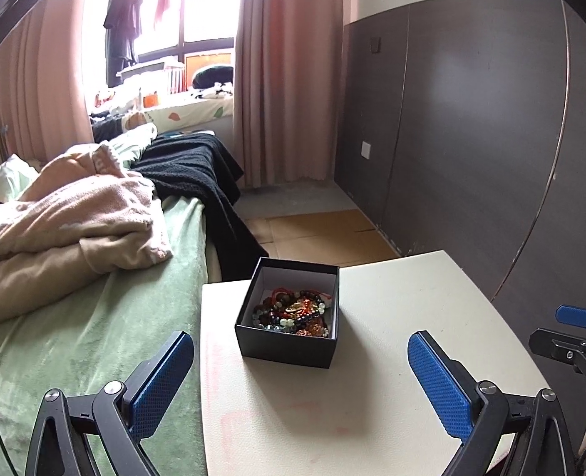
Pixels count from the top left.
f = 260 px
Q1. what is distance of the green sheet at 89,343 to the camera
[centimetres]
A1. 25.0

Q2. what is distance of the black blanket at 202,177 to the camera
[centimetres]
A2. 69.3

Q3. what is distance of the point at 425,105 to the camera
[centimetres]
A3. 81.6

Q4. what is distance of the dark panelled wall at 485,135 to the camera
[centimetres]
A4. 58.0

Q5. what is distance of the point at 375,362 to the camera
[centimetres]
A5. 26.4

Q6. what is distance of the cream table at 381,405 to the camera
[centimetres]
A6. 21.6

